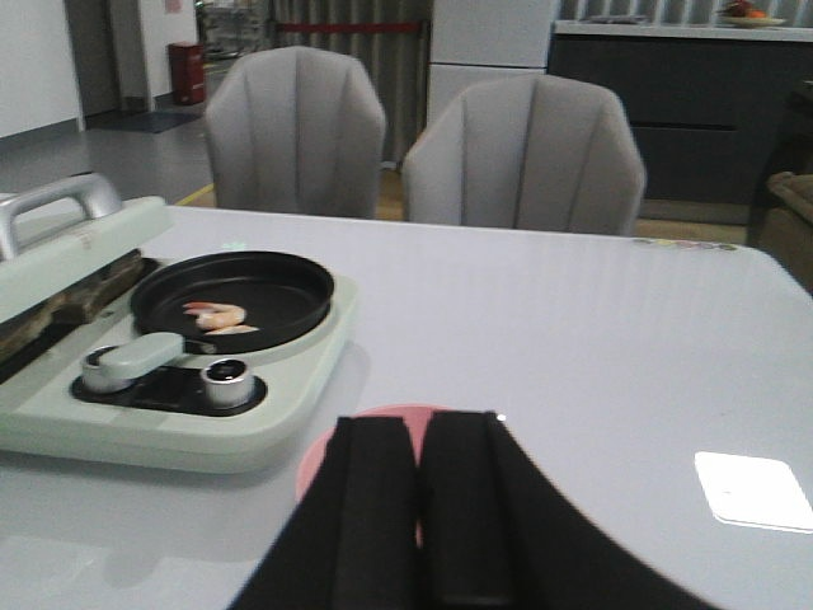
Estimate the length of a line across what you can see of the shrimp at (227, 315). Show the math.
True size ~ 3.8 cm
Edge pixels: (196, 315), (245, 315)
Apparent size = 245 - 196 = 49 px
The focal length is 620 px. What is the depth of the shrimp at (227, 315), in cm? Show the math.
Depth = focal length * true size / apparent size = 620 * 3.8 / 49 = 48.1 cm
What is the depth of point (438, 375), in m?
0.556
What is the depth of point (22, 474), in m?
0.434
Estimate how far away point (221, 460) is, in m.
0.393
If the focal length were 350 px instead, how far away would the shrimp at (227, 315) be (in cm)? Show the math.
Depth = focal length * true size / apparent size = 350 * 3.8 / 49 = 27.1 cm
